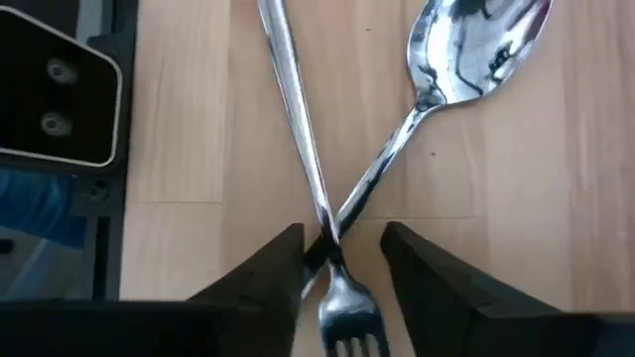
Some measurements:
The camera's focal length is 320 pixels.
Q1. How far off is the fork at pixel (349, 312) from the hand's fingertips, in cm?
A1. 2.7 centimeters

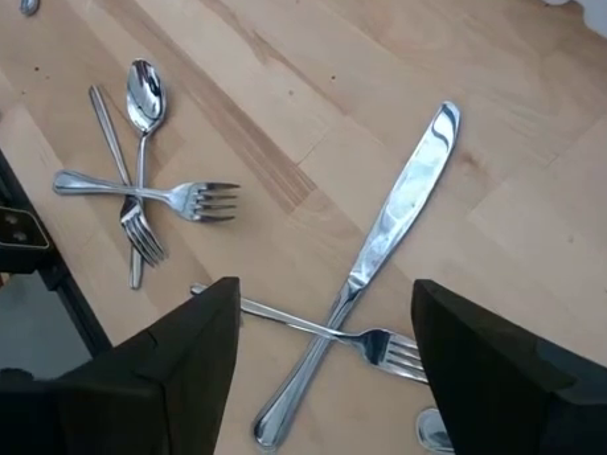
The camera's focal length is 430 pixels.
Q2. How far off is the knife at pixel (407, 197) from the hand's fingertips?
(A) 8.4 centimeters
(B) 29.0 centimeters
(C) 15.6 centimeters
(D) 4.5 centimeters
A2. C

